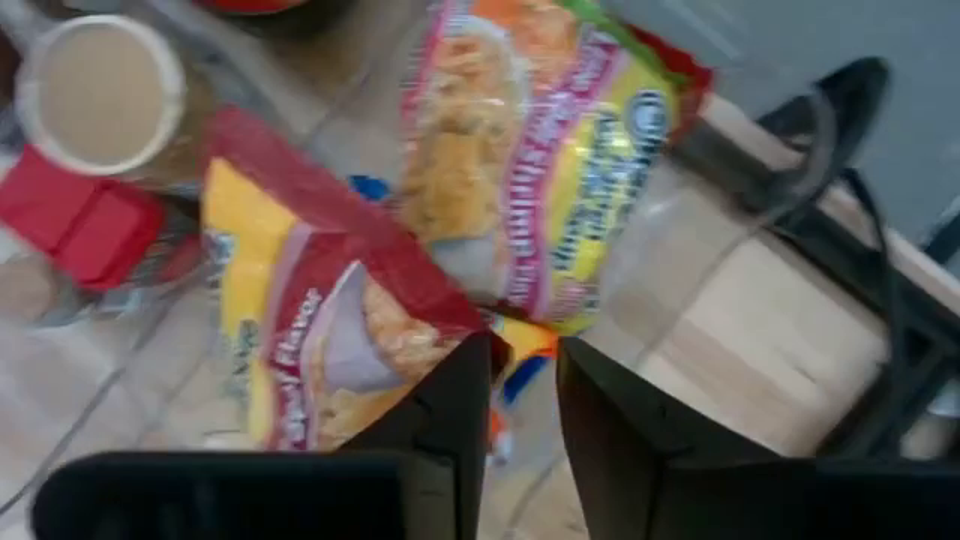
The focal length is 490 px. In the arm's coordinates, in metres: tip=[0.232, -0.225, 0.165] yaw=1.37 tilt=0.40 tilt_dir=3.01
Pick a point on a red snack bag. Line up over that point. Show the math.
Red snack bag: pixel (348, 315)
Going straight down, the gripper lands at: (518, 336)
Gap right in the image: about -0.048 m
Gap up in the image: about 0.007 m
Image right, in the arm's axes = (cos(yaw), sin(yaw)) = (cos(1.37), sin(1.37)) = (0.199, 0.980)
Image up, in the arm's axes = (-sin(yaw), cos(yaw)) = (-0.980, 0.199)
Move = gap right * image right + gap up * image up = -0.048 * (0.199, 0.980) + 0.007 * (-0.980, 0.199) = (-0.016, -0.046) m
Target = tip + move = (0.232, -0.225) + (-0.016, -0.046) = (0.216, -0.271) m
Distance to move = sqrt((-0.016)^2 + (-0.046)^2) = 0.049 m
Already lined up (within 0.02 m)? 0.049 >= 0.02, so no
